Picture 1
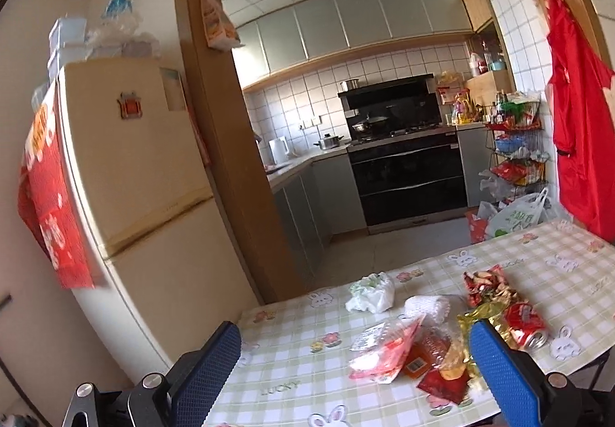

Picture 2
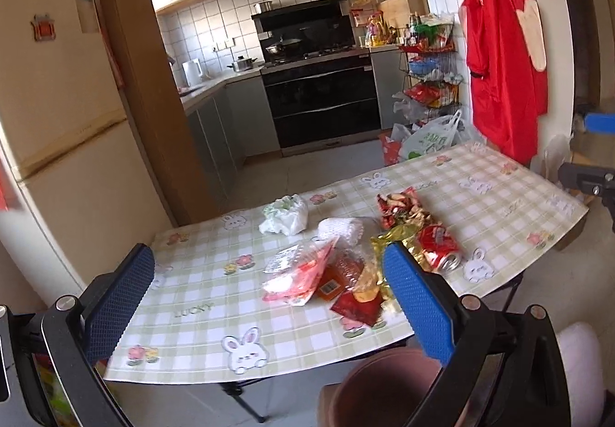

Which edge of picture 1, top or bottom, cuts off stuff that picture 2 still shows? Bottom.
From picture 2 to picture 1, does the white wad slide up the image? No.
